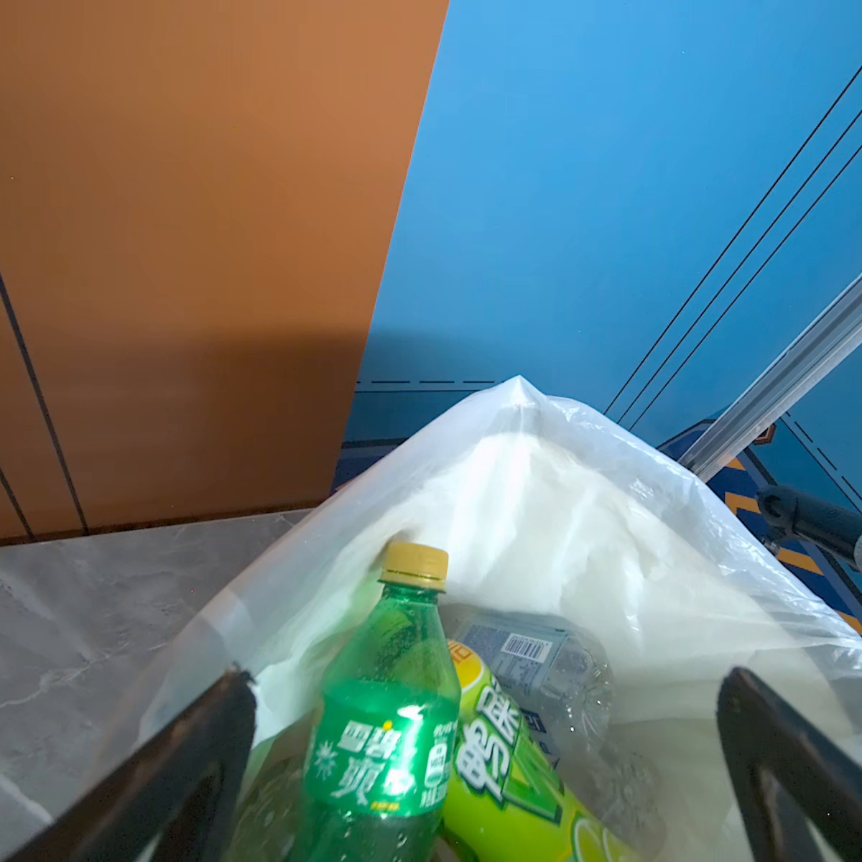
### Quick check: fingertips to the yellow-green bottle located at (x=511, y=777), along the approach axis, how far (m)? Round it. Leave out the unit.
0.05

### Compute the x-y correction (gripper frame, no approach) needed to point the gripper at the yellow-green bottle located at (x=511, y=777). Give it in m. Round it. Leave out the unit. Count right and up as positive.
+0.01, -0.11

